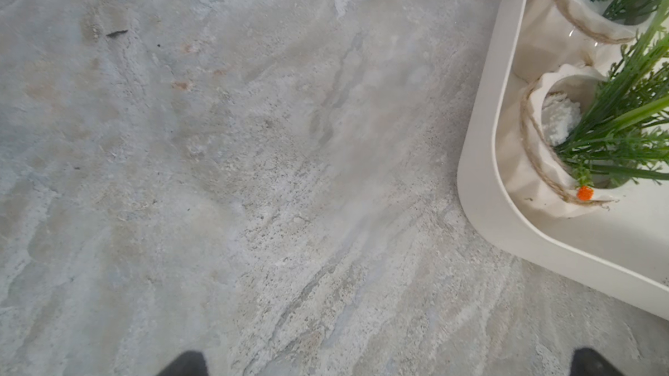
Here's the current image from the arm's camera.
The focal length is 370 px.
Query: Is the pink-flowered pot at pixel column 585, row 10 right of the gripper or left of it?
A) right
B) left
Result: A) right
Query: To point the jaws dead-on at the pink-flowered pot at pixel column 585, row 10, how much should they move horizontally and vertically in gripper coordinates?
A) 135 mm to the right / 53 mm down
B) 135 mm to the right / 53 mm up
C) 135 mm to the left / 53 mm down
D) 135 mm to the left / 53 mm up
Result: B) 135 mm to the right / 53 mm up
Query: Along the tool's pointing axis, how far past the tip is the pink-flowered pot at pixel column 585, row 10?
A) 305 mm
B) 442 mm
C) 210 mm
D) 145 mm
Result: C) 210 mm
